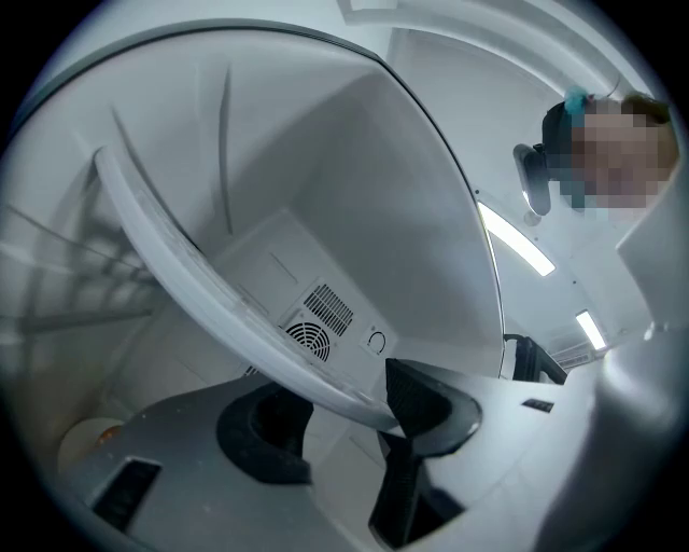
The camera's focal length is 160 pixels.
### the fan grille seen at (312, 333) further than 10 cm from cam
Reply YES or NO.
YES

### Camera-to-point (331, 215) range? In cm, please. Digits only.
19.4

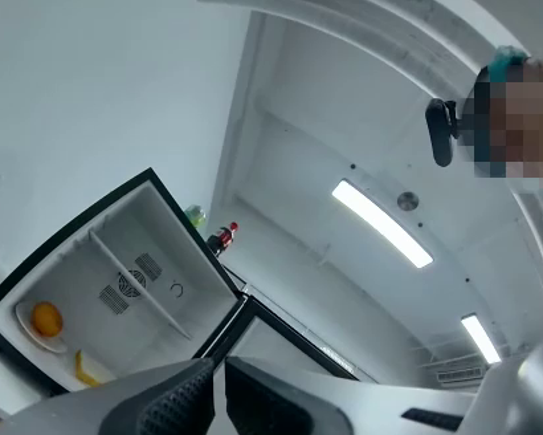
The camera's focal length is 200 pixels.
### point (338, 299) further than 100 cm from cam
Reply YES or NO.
YES

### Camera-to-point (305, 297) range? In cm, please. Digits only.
270.4

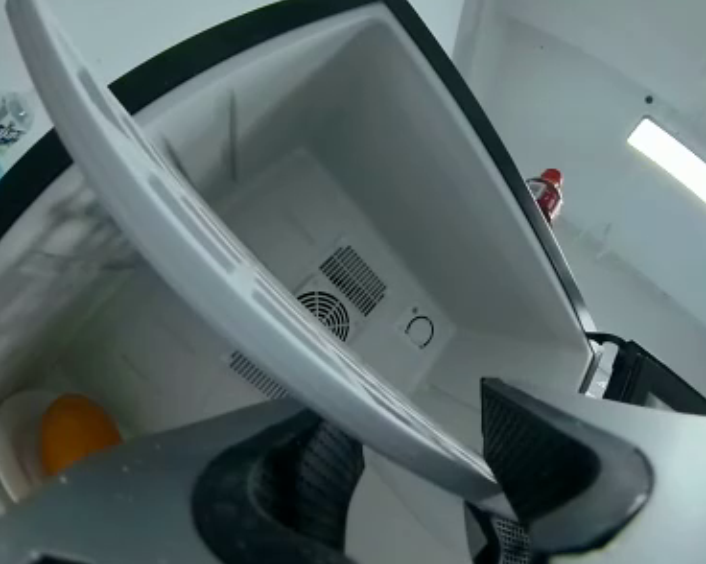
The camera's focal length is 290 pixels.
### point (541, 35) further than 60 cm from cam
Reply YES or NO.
YES

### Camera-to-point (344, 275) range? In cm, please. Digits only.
35.2

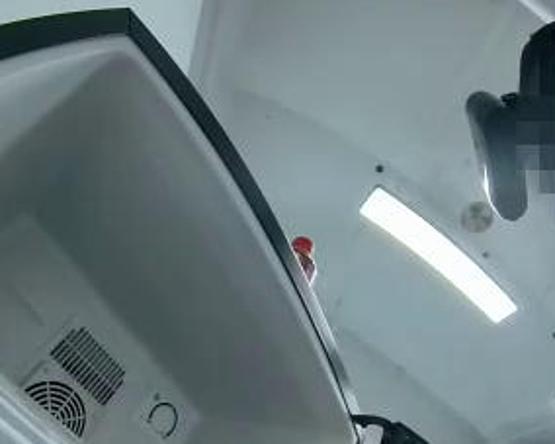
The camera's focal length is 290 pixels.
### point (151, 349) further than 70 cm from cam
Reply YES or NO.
NO

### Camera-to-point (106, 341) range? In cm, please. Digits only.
25.3

